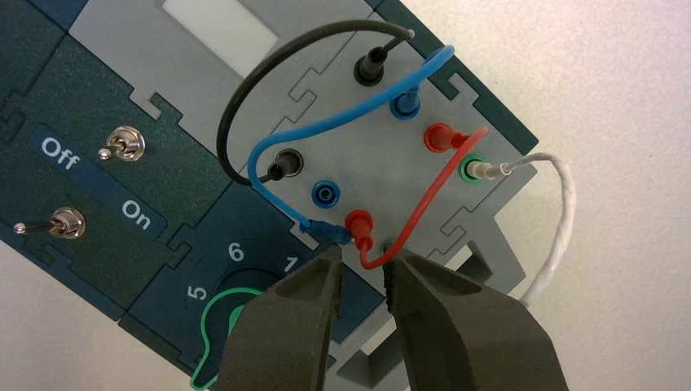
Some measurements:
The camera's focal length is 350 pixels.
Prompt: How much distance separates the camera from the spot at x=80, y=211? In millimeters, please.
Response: 175 mm

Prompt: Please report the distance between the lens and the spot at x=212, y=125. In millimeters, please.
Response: 165 mm

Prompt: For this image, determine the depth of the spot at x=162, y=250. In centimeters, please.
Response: 17.8 cm

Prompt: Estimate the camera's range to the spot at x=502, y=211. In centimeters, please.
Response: 26.1 cm

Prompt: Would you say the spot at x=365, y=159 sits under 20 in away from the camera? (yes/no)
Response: Yes

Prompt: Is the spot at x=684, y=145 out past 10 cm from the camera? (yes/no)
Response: Yes

